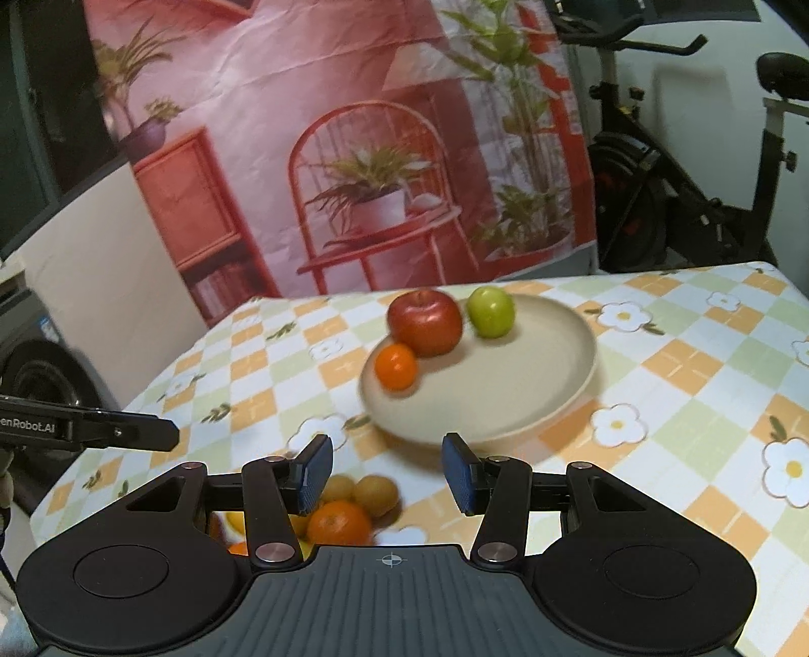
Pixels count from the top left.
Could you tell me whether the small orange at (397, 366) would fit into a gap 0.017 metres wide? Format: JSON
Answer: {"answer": false}
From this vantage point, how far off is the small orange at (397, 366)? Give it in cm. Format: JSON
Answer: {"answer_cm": 30.8}
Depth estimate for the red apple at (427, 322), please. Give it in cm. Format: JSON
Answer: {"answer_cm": 31.4}
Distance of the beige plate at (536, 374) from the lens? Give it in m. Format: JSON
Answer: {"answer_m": 0.280}
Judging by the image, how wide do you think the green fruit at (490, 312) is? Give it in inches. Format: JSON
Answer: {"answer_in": 1.7}
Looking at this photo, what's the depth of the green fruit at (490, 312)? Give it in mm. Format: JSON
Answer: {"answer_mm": 323}
